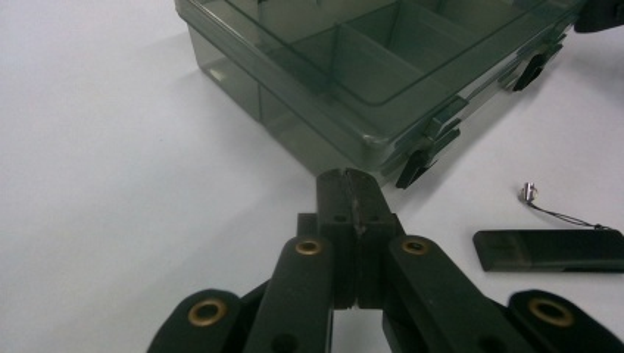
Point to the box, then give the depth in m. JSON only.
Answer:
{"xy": [353, 66], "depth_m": 0.127}

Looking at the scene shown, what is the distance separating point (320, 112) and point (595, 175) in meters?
0.157

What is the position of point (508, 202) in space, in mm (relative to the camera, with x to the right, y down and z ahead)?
(93, 12, 150)

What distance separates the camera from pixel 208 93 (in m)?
0.173

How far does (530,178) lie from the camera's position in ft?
0.526

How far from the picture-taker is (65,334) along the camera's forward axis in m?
0.101

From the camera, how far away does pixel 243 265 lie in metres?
0.120

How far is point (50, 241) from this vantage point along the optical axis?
0.387 ft

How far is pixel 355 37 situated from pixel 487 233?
0.334 ft

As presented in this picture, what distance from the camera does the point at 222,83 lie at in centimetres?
16.8

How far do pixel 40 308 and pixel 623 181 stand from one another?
0.860 feet

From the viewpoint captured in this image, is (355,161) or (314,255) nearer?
(314,255)

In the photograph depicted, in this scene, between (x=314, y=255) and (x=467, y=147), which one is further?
(x=467, y=147)

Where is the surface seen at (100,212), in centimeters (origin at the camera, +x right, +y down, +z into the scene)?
(-8.4, 1.4, 12.6)

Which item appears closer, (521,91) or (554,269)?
(554,269)

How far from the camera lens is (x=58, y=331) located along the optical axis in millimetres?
101

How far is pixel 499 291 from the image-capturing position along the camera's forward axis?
12.4 cm

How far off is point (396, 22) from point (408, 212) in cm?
10.8
